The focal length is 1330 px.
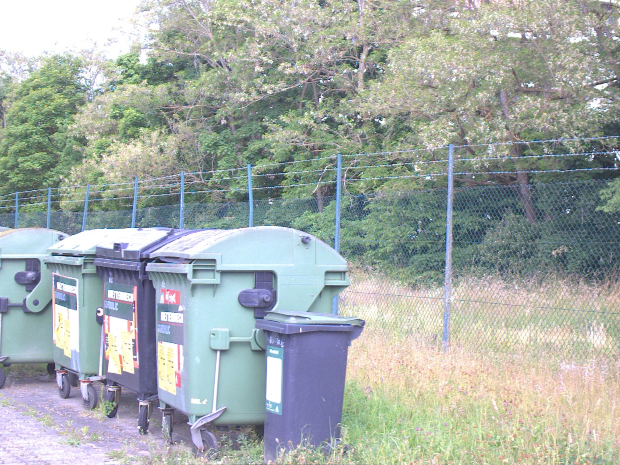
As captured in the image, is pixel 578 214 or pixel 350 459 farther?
pixel 578 214

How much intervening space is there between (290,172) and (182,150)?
14.3ft

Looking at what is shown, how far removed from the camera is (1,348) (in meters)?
11.7

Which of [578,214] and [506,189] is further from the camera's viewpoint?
[506,189]

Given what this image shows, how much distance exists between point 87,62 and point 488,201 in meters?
40.0

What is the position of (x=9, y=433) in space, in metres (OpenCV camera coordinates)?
(-2.09, 1.38, 9.18)

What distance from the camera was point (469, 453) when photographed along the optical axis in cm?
792

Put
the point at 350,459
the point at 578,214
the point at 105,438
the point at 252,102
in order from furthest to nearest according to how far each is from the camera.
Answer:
1. the point at 252,102
2. the point at 578,214
3. the point at 105,438
4. the point at 350,459

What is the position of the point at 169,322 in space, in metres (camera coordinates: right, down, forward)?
(-0.94, 0.60, 8.85)

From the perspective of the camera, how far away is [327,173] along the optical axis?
46089 mm

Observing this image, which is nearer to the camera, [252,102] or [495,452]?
[495,452]

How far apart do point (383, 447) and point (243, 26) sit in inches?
1652

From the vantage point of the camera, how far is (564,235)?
33.5 m

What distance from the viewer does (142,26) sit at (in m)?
50.4

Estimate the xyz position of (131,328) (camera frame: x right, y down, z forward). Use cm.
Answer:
(-130, 70, 965)

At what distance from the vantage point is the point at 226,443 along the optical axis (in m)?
8.08

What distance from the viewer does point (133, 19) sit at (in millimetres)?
50942

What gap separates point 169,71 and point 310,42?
18.7 meters

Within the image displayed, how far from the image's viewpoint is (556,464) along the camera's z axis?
265 inches

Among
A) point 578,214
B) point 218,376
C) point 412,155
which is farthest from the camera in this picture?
point 412,155

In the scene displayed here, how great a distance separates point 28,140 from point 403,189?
36039mm

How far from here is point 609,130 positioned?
28.1m

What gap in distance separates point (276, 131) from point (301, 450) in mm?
44932
